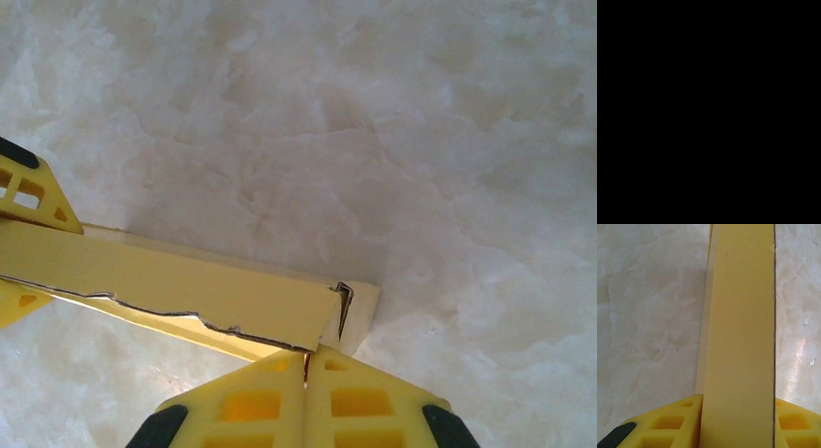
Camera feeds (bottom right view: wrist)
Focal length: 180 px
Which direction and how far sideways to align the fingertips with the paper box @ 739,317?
right: 0.004m
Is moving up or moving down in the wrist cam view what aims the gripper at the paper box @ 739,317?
up
